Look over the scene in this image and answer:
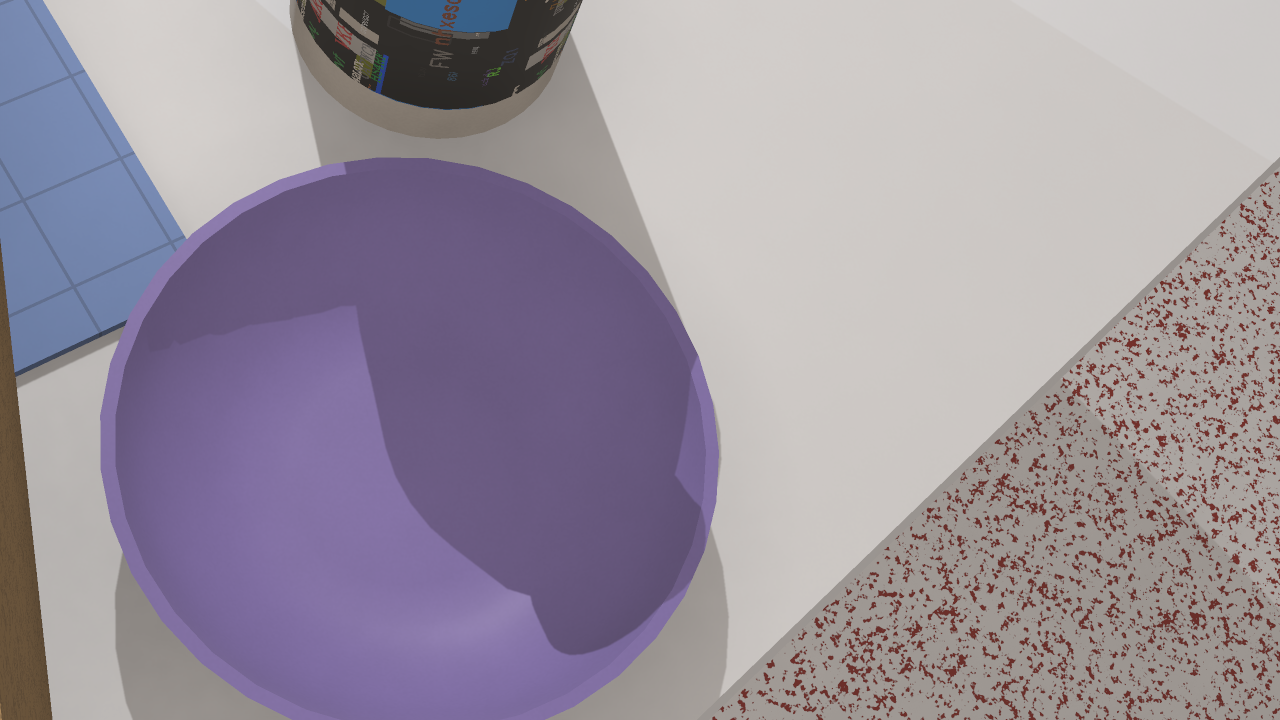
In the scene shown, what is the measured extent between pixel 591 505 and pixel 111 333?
4.53 inches

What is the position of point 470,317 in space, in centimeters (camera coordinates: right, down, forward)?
(-4.0, -1.0, 42.6)

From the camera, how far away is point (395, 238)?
41.9cm

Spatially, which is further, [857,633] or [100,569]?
[857,633]

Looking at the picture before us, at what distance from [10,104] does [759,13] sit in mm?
191

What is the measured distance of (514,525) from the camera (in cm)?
41.3

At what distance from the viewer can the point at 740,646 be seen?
0.420 m

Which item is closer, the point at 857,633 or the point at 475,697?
the point at 475,697

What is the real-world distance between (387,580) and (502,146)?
0.115 m

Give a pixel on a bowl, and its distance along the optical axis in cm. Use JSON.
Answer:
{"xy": [409, 447], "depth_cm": 41.4}

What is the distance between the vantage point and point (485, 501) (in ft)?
1.356

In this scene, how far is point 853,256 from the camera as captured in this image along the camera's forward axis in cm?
46.4

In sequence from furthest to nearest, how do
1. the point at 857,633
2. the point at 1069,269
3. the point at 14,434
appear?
the point at 857,633, the point at 1069,269, the point at 14,434

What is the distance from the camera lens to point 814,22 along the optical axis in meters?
0.487

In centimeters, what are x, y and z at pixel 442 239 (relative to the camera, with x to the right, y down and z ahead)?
(-4.6, -2.8, 42.2)

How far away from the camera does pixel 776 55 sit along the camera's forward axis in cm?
48.1

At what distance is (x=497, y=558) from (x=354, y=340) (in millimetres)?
60

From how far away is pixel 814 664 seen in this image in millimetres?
1302
